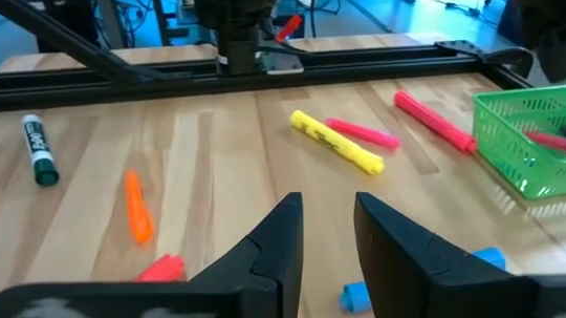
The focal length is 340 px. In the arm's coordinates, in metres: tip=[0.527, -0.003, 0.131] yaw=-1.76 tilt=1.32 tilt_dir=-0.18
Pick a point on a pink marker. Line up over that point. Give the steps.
Pink marker: pixel (372, 136)
Where the gripper would land: below the picture
Error right in the picture ≈ 0.062 m
Error up in the picture ≈ 0.234 m
Picture right, in the arm's axes = (cos(yaw), sin(yaw)) = (cos(-1.76), sin(-1.76)) = (-0.188, -0.982)
Picture up, in the arm's axes = (-sin(yaw), cos(yaw)) = (0.982, -0.188)
Move = error right · picture right + error up · picture up = 0.062 · (-0.188, -0.982) + 0.234 · (0.982, -0.188) = (0.218, -0.105) m
Target = tip + move = (0.527, -0.003) + (0.218, -0.105) = (0.745, -0.108) m
Distance to move = √(0.218² + (-0.105)²) = 0.242 m
Lined up already (within 0.02 m)? 0.242 ≥ 0.02, so no
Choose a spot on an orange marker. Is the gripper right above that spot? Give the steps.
Orange marker: pixel (142, 228)
Where the gripper would land: below the picture
Error right in the picture ≈ -0.142 m
Error up in the picture ≈ 0.106 m
Picture right, in the arm's axes = (cos(yaw), sin(yaw)) = (cos(-1.76), sin(-1.76)) = (-0.188, -0.982)
Picture up, in the arm's axes = (-sin(yaw), cos(yaw)) = (0.982, -0.188)
Move = error right · picture right + error up · picture up = -0.142 · (-0.188, -0.982) + 0.106 · (0.982, -0.188) = (0.131, 0.120) m
Target = tip + move = (0.527, -0.003) + (0.131, 0.120) = (0.658, 0.117) m
Distance to move = √(0.131² + 0.120²) = 0.178 m
Lined up (within 0.02 m)? 0.178 ≥ 0.02, so no
